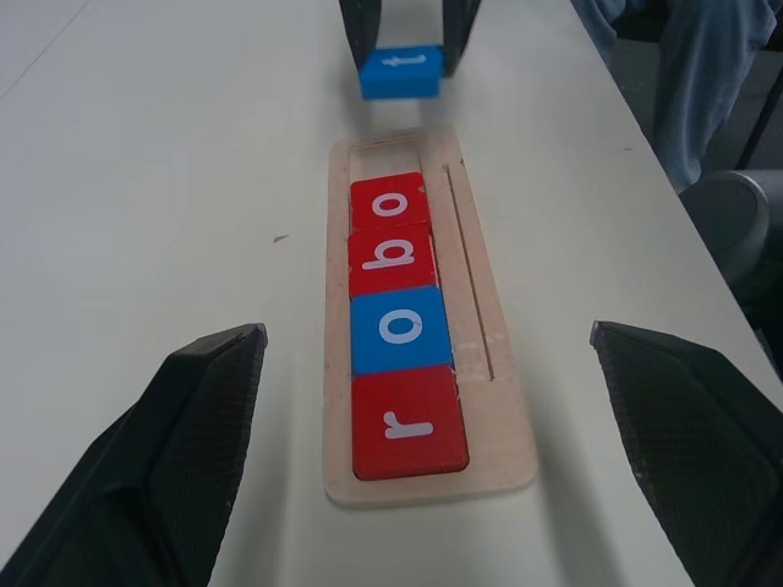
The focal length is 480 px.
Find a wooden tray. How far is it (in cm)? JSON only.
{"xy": [502, 446], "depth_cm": 12.1}
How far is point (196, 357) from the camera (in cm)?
7.7
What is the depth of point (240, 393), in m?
0.09
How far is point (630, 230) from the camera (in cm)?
16.9
